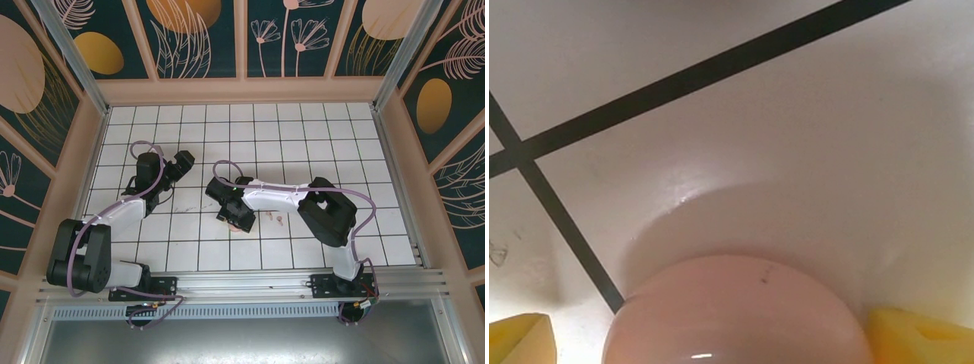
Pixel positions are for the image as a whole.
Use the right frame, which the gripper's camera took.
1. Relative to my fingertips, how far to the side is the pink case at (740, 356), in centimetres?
right 0.5 cm
